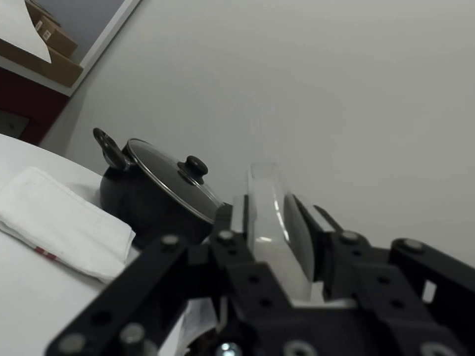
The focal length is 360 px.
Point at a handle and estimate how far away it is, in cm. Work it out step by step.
Pixel: (115, 157)
Opposite edges: (93, 128), (124, 169)
Span in pixels = sqrt((124 - 93)^2 + (169 - 128)^2) = 51 px
True span ≈ 7.8 cm
Distance = focal length * true span / span in pixels = 360 * 7.8 / 51 = 55.1 cm
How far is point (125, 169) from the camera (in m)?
0.549
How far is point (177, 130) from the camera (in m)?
1.083
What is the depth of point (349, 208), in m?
0.838
